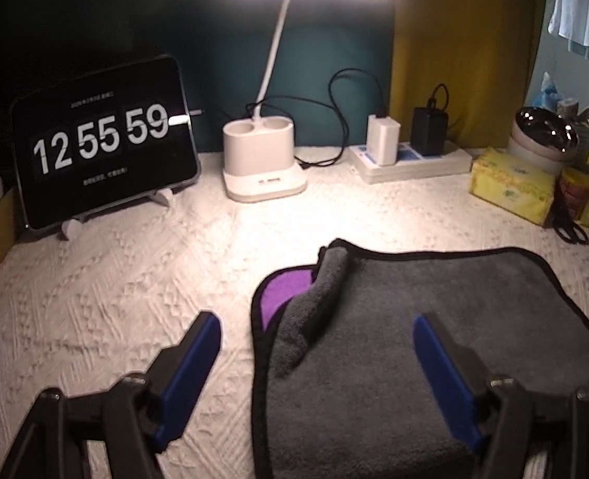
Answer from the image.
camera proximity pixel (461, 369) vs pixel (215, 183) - pixel (461, 369)
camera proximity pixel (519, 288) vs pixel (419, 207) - pixel (519, 288)
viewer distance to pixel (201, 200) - 38 cm
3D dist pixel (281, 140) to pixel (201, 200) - 13 cm
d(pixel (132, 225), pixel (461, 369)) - 37 cm
